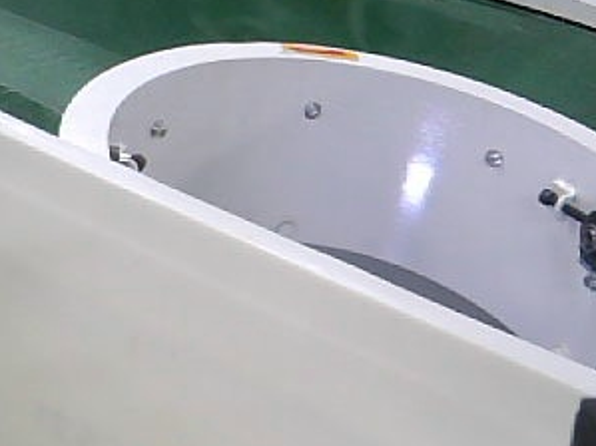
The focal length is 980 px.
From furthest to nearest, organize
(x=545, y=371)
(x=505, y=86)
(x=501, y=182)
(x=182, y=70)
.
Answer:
(x=505, y=86) > (x=501, y=182) > (x=182, y=70) > (x=545, y=371)

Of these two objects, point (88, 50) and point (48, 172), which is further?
point (88, 50)

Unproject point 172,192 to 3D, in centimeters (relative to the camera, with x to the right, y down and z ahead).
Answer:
(-4.7, -1.2, 36.4)

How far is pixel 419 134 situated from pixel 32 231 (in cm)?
74.7

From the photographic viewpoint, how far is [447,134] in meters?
1.08

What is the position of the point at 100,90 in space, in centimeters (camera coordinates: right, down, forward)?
(-17.5, -11.8, 86.3)

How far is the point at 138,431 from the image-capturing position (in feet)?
1.30

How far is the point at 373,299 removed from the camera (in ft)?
1.09

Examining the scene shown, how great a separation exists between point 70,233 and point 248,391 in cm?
9.1

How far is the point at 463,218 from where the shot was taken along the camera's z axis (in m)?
1.10

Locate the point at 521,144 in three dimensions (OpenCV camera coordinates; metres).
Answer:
(0.232, -0.083, 1.047)

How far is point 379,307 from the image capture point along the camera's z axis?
0.33m

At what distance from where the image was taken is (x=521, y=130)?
1.04m

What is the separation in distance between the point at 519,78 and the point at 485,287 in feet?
0.98

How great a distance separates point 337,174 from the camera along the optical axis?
1108 millimetres

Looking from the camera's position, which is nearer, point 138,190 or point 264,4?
point 138,190

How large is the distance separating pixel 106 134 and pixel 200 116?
20.4 centimetres

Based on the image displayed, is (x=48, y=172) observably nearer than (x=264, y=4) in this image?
Yes

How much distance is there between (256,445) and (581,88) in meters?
1.00

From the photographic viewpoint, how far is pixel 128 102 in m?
0.87

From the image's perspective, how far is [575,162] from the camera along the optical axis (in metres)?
1.01

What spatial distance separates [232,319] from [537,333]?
75.4 cm

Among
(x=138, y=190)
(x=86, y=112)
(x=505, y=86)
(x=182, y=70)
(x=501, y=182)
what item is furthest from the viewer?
(x=505, y=86)
